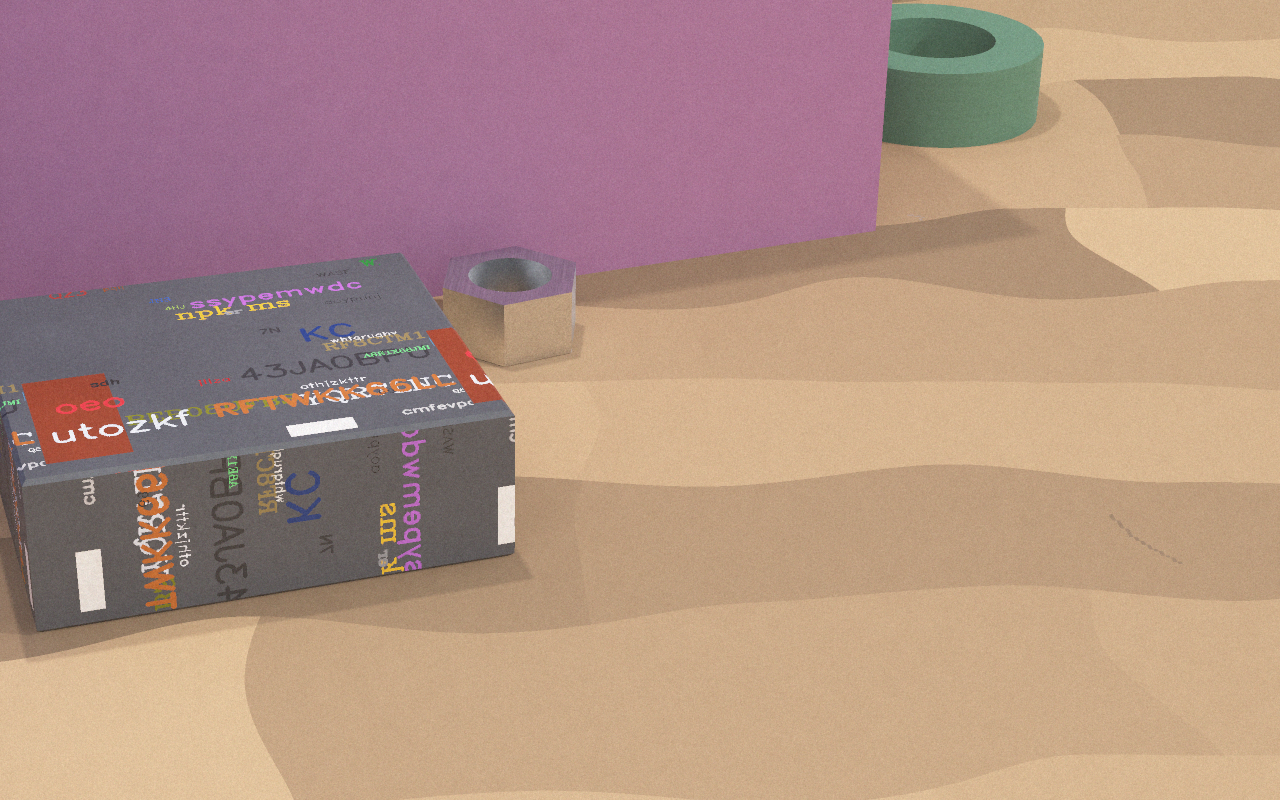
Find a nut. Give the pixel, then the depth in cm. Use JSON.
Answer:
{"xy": [512, 304], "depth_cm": 47.2}

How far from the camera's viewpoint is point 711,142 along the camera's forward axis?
51.7 centimetres

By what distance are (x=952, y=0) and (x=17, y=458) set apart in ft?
1.284

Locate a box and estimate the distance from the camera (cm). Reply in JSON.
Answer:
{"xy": [244, 439], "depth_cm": 38.8}

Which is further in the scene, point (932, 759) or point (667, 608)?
point (667, 608)

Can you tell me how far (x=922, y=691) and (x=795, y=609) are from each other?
3.0 centimetres

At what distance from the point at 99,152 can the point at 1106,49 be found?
31.0 cm

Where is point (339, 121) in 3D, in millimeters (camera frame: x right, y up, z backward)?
(-60, 56, -481)

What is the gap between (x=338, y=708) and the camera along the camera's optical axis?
1.214 ft

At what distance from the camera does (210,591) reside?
1.292ft

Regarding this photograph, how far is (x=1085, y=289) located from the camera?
0.518 m

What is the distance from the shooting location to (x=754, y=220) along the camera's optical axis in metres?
0.530

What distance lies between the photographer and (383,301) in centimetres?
43.7

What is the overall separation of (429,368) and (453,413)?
0.69 inches

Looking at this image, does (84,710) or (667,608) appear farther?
(667,608)

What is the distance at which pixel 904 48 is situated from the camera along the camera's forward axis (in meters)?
0.626

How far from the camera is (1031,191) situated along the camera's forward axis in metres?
0.568

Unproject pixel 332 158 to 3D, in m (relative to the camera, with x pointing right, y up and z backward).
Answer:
(-0.062, 0.048, -0.484)

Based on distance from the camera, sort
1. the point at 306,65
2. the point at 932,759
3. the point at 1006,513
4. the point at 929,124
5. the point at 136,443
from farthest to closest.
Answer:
the point at 929,124 > the point at 306,65 > the point at 1006,513 > the point at 136,443 > the point at 932,759
